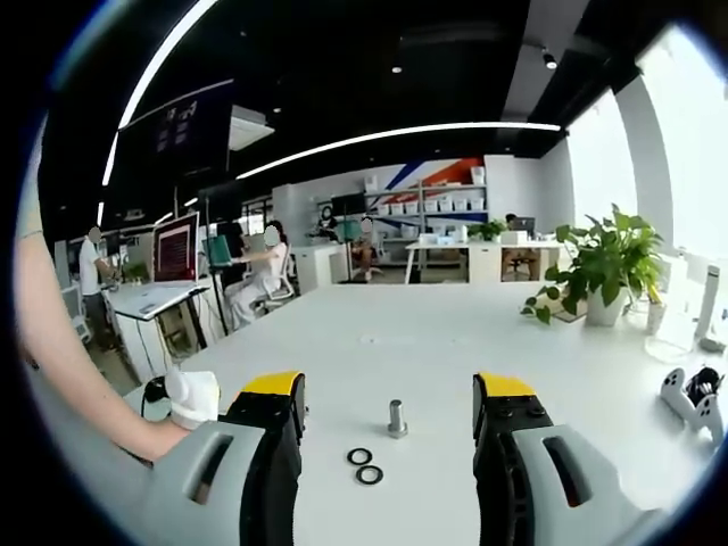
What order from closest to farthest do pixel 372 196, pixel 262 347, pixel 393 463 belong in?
pixel 393 463 < pixel 262 347 < pixel 372 196

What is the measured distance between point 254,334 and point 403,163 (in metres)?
4.616

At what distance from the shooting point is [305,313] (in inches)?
34.58

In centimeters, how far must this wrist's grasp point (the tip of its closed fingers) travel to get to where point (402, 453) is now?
23.7

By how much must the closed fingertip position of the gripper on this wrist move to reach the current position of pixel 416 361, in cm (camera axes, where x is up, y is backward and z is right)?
(-14.5, -37.7, 7.5)

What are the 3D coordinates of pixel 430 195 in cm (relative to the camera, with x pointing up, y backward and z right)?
(148.9, -443.4, 101.8)

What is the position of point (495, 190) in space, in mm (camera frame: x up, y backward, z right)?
(1517, -3932, 2192)

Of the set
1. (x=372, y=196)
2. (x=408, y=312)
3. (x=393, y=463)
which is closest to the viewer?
(x=393, y=463)

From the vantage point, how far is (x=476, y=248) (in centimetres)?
263.7

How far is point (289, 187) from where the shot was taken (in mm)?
4927

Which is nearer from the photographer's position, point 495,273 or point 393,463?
point 393,463

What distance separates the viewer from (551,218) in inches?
124.66

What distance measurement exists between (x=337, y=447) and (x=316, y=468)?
0.158ft

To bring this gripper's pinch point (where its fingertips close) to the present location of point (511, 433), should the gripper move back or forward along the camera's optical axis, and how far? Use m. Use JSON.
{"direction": "back", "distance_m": 0.075}

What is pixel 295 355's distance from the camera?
554mm

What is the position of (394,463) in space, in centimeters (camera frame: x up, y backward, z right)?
(-25.4, -24.2, 2.1)

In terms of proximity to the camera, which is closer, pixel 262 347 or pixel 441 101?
pixel 262 347

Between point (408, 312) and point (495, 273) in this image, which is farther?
point (495, 273)

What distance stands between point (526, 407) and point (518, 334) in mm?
598

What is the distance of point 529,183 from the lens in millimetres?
3670

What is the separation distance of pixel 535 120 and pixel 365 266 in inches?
158.31

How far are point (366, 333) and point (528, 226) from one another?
2.955 meters

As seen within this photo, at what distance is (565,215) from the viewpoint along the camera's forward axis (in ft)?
8.789

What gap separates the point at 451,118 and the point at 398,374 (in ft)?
13.650

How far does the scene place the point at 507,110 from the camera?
267.7cm

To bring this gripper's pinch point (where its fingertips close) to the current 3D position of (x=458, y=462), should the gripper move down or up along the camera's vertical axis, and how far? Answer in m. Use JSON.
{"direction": "down", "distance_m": 0.196}

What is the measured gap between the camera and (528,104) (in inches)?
93.94
